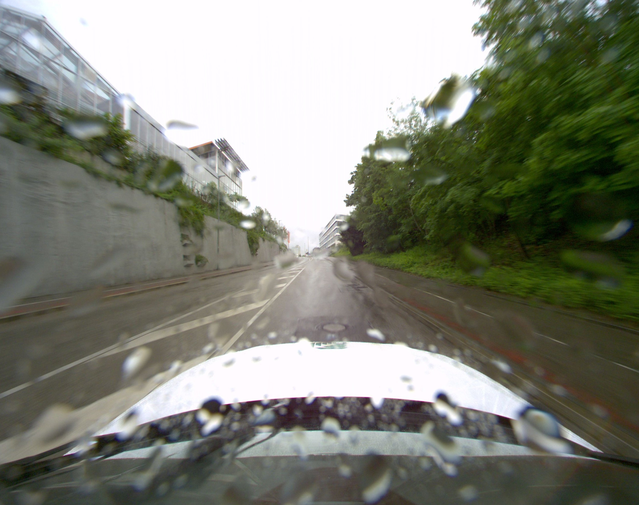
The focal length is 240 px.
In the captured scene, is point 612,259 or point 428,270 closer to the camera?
point 612,259

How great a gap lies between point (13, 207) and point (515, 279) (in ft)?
50.7

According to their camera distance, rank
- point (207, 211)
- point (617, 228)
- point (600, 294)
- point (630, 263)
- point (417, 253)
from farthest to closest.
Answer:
point (207, 211), point (417, 253), point (617, 228), point (630, 263), point (600, 294)

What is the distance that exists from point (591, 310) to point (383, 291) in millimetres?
4828

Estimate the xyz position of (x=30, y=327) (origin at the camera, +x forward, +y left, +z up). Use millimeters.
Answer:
(5258, 6452, -1653)

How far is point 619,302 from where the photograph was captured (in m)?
4.18

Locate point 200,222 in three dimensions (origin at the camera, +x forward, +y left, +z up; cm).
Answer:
(1833, 947, 218)

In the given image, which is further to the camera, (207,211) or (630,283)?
(207,211)

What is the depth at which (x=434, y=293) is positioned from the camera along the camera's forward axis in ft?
24.9

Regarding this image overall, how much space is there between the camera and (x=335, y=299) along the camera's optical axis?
7601 millimetres

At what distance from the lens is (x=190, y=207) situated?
18323mm

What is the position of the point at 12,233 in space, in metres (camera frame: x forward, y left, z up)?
(7.64, 9.94, 0.55)

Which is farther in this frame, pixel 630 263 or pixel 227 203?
pixel 227 203

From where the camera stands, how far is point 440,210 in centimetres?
910

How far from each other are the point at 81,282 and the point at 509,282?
15.1 metres

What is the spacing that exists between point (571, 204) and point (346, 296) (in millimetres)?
6057

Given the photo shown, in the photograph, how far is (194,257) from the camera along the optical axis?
685 inches

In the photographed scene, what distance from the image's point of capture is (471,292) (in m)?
7.43

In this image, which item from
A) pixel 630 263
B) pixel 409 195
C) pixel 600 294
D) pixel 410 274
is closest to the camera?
pixel 600 294

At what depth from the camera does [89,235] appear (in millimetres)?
10046

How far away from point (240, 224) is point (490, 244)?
84.4 feet

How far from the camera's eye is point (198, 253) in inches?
706

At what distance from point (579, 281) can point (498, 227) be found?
11.7 meters
